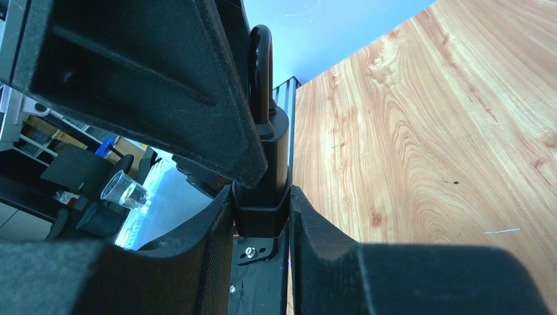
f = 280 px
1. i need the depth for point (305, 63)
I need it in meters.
0.600
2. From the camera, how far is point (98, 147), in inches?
153.4
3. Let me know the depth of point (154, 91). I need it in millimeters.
94
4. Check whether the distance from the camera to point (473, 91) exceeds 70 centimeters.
No
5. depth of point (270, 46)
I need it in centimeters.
10.8
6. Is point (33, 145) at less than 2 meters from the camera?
No
